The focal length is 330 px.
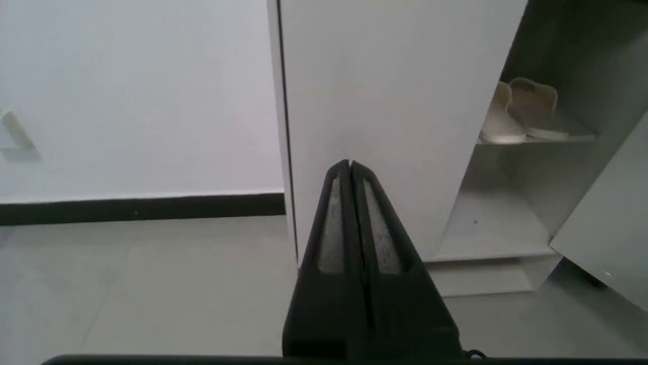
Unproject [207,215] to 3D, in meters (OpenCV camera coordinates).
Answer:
(-0.284, 0.071, 0.813)

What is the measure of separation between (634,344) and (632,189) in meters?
0.363

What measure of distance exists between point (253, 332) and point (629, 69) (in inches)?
28.20

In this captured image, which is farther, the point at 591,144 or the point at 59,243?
the point at 59,243

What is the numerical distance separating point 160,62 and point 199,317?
18.78 inches

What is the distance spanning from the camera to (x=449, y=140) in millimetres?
398

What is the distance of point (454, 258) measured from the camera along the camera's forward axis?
0.575 meters

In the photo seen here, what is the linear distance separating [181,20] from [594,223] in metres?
0.729

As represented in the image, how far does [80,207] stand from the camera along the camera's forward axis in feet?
2.541

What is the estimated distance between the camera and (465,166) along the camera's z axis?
432 millimetres

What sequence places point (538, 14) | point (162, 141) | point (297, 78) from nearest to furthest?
point (297, 78) < point (538, 14) < point (162, 141)

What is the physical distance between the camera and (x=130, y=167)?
719mm

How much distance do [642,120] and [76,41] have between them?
844 millimetres

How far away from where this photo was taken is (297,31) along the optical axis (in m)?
0.295

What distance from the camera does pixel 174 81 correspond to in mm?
602

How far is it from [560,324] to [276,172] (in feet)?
2.130

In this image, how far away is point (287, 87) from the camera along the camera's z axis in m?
0.327

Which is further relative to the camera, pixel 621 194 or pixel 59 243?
pixel 59 243

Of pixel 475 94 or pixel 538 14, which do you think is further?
pixel 538 14

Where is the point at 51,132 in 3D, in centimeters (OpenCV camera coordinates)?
(-54.0, -10.8, 65.3)

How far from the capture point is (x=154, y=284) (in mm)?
688

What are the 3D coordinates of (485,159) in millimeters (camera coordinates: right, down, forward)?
(369, -61, 747)

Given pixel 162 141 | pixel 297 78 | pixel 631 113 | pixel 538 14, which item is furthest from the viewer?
pixel 162 141
